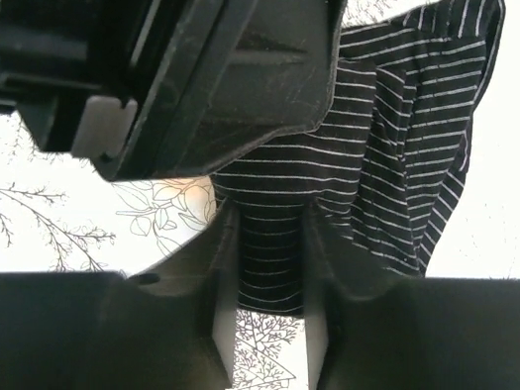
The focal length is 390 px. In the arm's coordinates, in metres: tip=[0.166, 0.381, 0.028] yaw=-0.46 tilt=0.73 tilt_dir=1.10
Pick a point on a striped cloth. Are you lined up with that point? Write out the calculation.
Striped cloth: pixel (385, 162)
Spot straight below the gripper: (273, 206)
Error right in the image ≈ 0.042 m
Error up in the image ≈ 0.017 m
Image right, in the arm's axes = (cos(yaw), sin(yaw)) = (cos(-0.46), sin(-0.46)) = (0.896, -0.444)
Image up, in the arm's axes = (-sin(yaw), cos(yaw)) = (0.444, 0.896)
Move = error right × image right + error up × image up = 0.042 × (0.896, -0.444) + 0.017 × (0.444, 0.896) = (0.045, -0.003) m
Goal = tip + move = (0.166, 0.381) + (0.045, -0.003) = (0.211, 0.378) m
Distance to move = √(0.045² + (-0.003)²) = 0.045 m
Lined up (within 0.02 m)? 0.045 ≥ 0.02, so no
